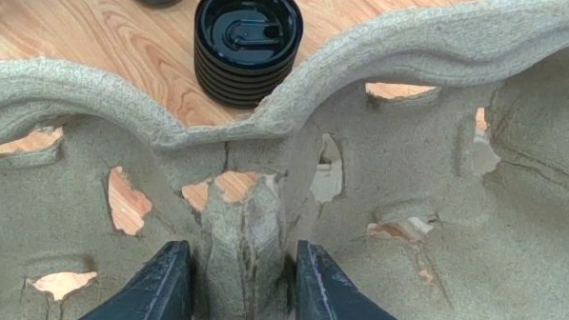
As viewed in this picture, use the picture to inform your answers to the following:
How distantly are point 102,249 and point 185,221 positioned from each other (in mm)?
42

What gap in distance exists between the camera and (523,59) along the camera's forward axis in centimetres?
13.5

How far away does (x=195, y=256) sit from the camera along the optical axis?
14.0 centimetres

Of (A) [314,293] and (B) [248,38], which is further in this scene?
(B) [248,38]

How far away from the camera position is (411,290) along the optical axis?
0.18 m

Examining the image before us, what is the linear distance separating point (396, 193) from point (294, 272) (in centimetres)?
4.9

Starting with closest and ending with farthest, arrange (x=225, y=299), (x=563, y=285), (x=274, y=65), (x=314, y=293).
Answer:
(x=314, y=293) < (x=225, y=299) < (x=563, y=285) < (x=274, y=65)

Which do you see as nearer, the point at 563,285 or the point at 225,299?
the point at 225,299

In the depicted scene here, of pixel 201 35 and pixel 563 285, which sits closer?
pixel 563 285

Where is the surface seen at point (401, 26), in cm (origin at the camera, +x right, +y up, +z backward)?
(2.3, 2.6, -12.5)

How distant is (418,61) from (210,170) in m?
0.05

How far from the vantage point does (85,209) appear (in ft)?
0.54

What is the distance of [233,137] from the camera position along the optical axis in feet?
0.42

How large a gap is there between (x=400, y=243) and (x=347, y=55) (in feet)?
0.25

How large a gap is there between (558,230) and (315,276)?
0.284ft

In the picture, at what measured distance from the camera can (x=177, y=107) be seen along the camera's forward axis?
1.865ft

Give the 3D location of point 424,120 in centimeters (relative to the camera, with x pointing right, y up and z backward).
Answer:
(3.7, 1.0, -16.9)

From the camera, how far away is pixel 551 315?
0.17 metres

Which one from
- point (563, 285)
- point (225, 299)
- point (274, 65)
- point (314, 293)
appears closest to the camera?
point (314, 293)

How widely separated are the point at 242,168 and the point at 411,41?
43mm

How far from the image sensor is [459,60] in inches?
5.19

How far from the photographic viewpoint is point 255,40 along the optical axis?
529 mm

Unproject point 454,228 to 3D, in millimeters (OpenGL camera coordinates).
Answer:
(49, -20, -182)
